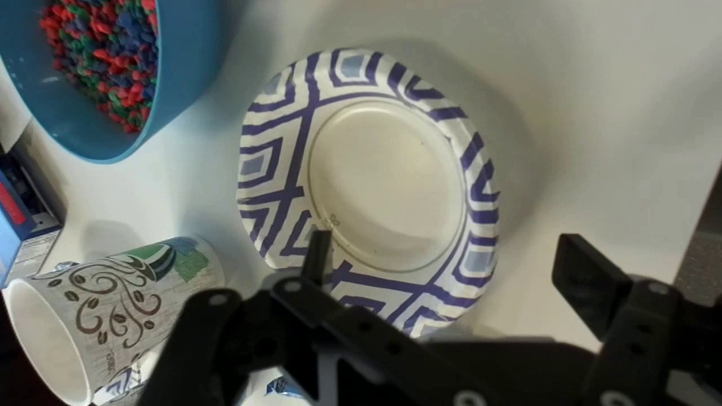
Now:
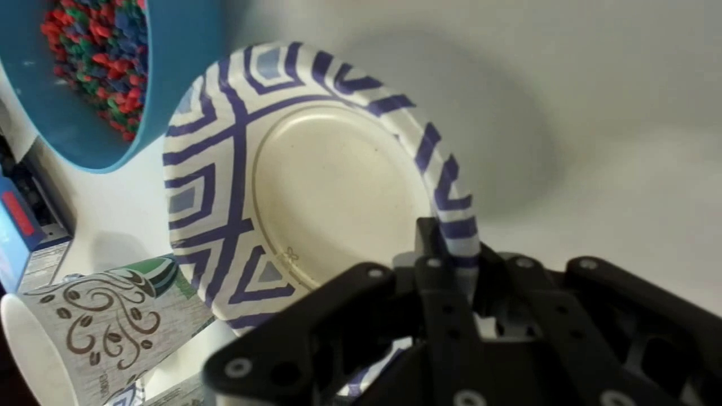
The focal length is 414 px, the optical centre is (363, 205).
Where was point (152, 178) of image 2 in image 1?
[151, 169]
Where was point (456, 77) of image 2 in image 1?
[438, 79]
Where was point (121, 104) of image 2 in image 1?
[123, 98]
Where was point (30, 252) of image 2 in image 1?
[21, 241]
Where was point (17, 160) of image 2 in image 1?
[5, 150]
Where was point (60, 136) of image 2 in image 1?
[60, 126]
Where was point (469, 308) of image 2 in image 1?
on the gripper
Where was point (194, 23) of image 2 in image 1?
[197, 25]
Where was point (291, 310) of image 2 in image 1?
on the gripper
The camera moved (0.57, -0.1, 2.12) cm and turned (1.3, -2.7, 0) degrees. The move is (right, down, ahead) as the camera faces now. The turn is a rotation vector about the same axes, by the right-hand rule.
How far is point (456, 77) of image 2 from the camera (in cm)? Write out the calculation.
In image 1: (438, 79)
Lens distortion: small
Corrected for the turn = (438, 79) rotated by (-1.3, 2.7, 0) degrees = (458, 88)
Disparity in y = 88 - 77 = 11 px
Pixels from centre = 88 - 205 = -117 px
Depth = (focal length * move down - pixels from centre * move ahead) / disparity = (414 * (-0.1) - (-117) * 2.12) / 11 = (-41.4 - (-248.04)) / 11 = 206.64 / 11 = 18.8 cm
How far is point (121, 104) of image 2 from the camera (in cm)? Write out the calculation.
In image 1: (123, 98)
Lens distortion: small
Corrected for the turn = (123, 98) rotated by (-1.3, 2.7, 0) degrees = (150, 111)
Disparity in x = 150 - 121 = 29 px
Pixels from centre = 150 - 363 = -213 px
Depth = (focal length * move right - pixels from centre * move ahead) / disparity = (414 * 0.57 - (-213) * 2.12) / 29 = (235.98 - (-451.56)) / 29 = 687.54 / 29 = 23.7 cm
